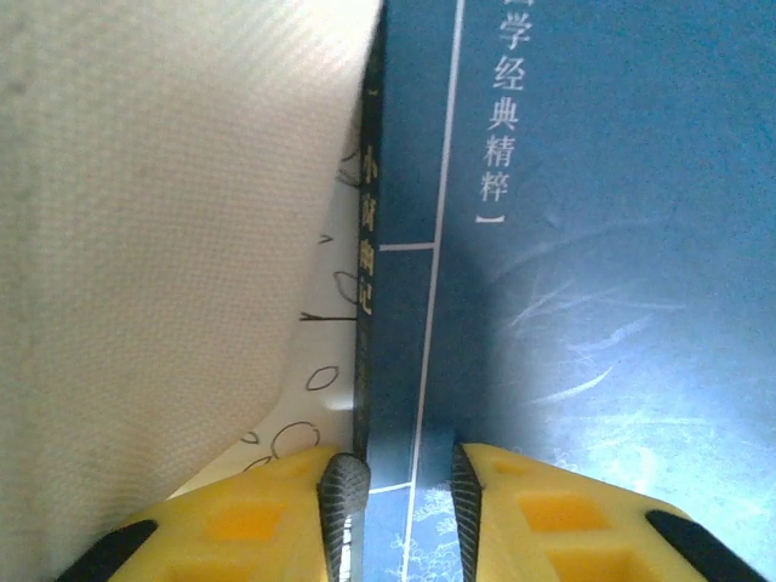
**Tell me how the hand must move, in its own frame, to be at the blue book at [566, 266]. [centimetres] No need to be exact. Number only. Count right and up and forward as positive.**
(+3, +4, +0)

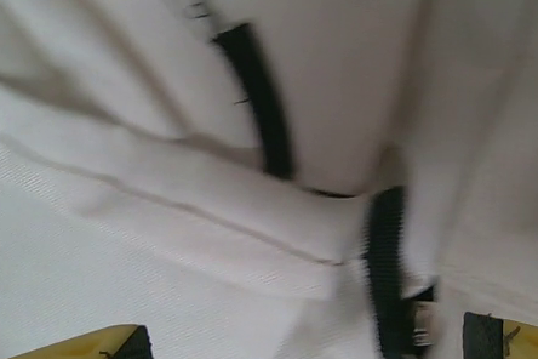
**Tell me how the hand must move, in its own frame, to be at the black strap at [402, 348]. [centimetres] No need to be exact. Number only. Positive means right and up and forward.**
(+3, -3, +3)

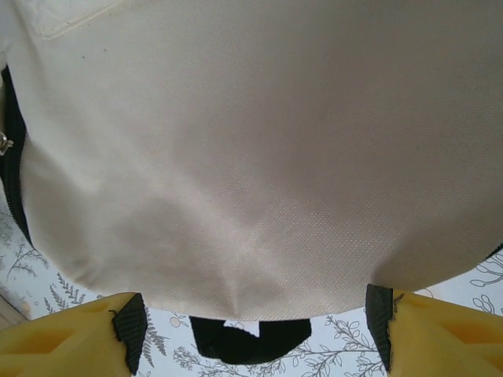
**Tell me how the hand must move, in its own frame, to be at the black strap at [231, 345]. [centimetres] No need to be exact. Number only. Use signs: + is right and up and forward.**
(-1, -6, +3)

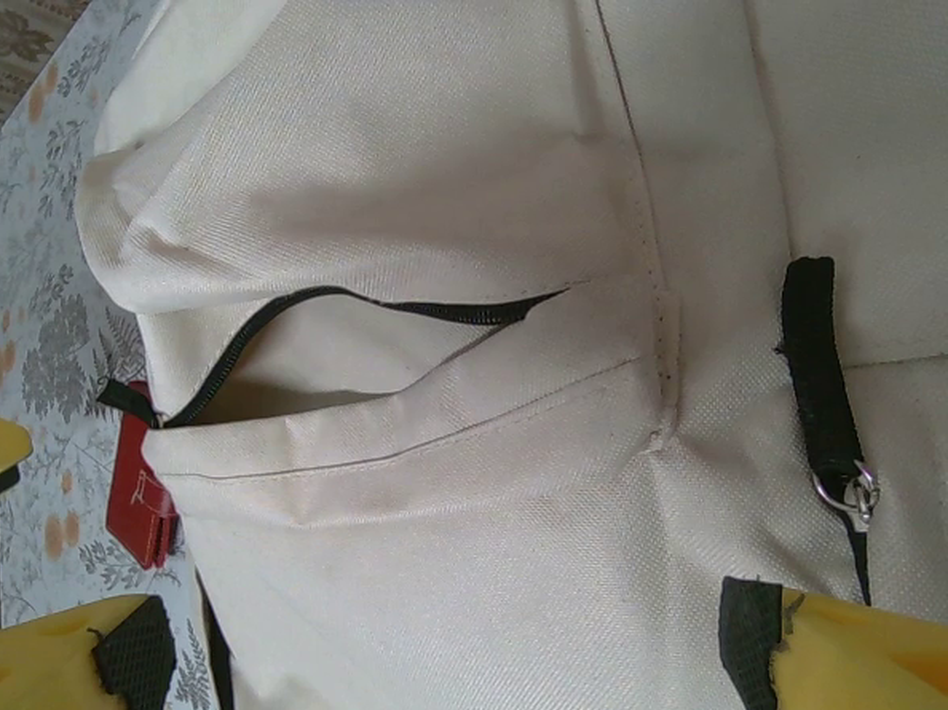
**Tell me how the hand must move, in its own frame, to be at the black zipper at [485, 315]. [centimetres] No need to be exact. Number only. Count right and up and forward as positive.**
(+1, +2, +8)

